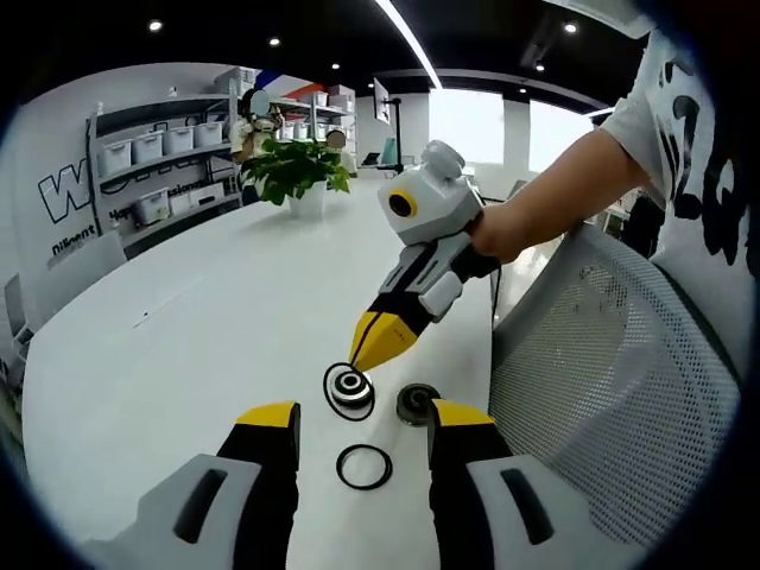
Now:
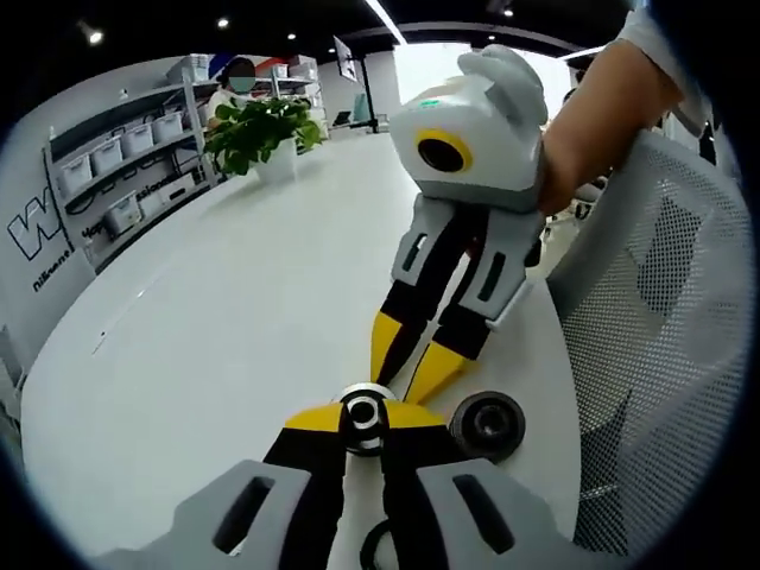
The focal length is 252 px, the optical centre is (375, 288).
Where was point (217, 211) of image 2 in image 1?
[252, 233]
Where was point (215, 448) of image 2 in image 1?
[250, 399]
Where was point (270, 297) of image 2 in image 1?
[299, 313]
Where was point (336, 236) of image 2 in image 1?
[350, 278]
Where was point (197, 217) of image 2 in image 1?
[233, 234]
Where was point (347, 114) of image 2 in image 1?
[376, 156]
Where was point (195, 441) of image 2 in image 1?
[235, 394]
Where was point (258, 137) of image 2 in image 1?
[296, 175]
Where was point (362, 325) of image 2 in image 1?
hidden
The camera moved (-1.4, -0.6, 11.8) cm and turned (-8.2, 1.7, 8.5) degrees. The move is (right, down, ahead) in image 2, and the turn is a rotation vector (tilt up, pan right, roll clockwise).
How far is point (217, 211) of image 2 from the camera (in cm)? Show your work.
Same point in image 1: (252, 233)
Lens distortion: too large to triangulate
Depth by eye: about 56.6 cm
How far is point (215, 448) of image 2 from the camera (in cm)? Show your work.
Same point in image 1: (250, 399)
Lens distortion: too large to triangulate
Depth by eye: about 12.1 cm
